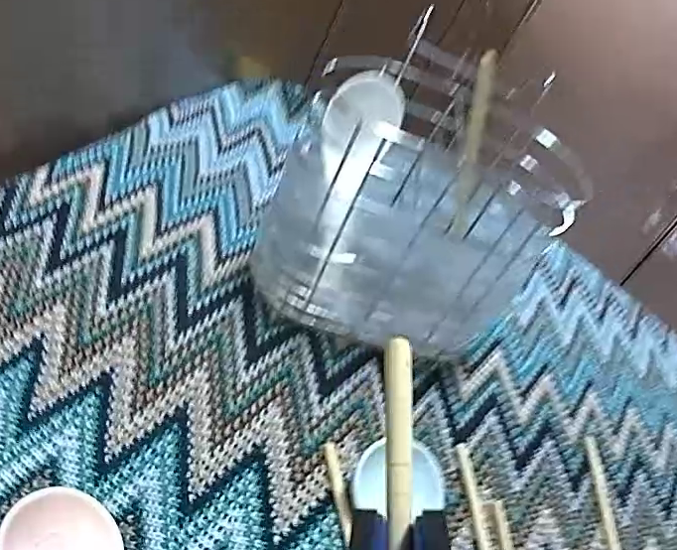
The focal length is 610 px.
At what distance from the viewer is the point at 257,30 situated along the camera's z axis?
493 mm

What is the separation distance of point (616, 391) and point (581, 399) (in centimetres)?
4.6

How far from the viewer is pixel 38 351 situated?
26.8 cm

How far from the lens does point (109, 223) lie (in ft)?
1.133

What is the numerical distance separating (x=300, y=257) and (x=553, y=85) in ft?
3.022

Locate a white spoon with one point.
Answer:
[355, 116]

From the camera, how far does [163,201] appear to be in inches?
14.75

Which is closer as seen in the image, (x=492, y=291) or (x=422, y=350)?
(x=492, y=291)

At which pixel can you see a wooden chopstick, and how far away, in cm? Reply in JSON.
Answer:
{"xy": [397, 434], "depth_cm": 13.2}

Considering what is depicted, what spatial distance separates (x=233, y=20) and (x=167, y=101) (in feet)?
0.274

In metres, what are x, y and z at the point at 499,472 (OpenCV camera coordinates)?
(0.089, 0.109, 0.317)

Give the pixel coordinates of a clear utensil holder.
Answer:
(410, 255)

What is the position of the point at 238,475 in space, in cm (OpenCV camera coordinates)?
(-4.6, 8.9, 26.3)

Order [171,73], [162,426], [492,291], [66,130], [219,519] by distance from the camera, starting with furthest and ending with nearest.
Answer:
[171,73] > [66,130] > [492,291] > [162,426] > [219,519]

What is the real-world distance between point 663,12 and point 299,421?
38.58 inches

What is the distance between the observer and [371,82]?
302 mm

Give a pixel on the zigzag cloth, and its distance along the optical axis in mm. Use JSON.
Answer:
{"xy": [13, 335], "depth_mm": 269}

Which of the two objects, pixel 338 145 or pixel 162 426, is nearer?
pixel 162 426

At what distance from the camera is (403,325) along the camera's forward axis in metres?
0.334

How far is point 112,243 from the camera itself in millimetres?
335

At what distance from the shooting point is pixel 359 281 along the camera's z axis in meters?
0.315
